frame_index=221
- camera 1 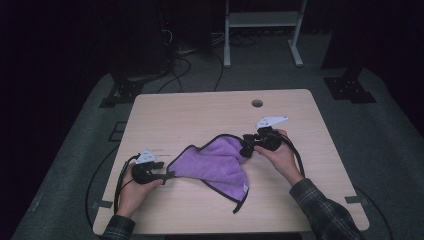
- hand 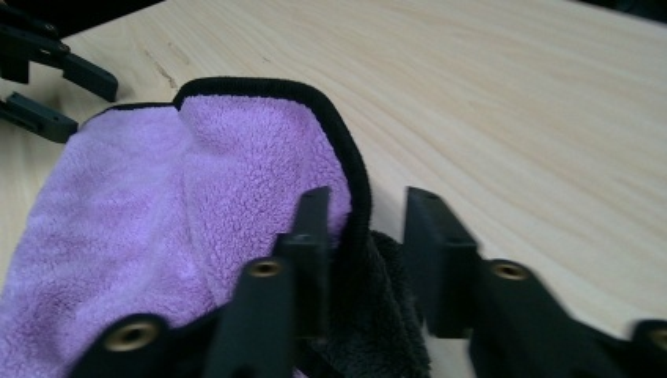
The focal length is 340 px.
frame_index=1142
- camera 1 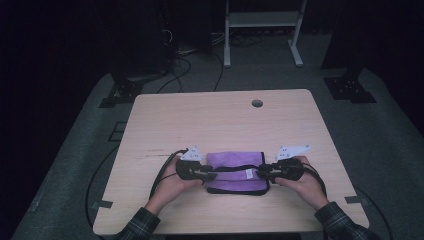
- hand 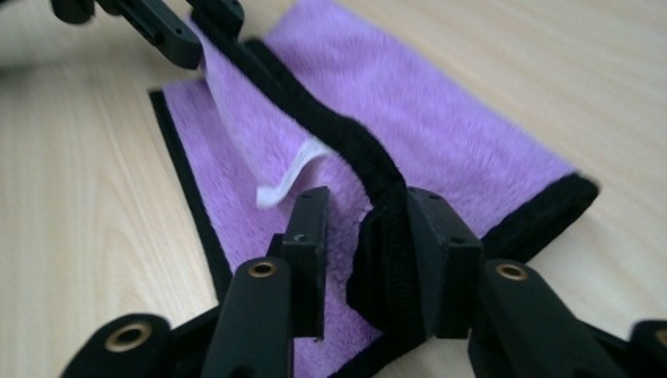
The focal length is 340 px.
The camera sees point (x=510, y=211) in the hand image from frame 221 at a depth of 18.6 cm.
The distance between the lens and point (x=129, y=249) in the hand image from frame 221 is 16.6 cm.
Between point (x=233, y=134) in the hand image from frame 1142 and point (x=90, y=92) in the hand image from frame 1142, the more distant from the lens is point (x=90, y=92) in the hand image from frame 1142.
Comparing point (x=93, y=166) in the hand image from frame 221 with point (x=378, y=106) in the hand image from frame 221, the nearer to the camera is point (x=93, y=166) in the hand image from frame 221.
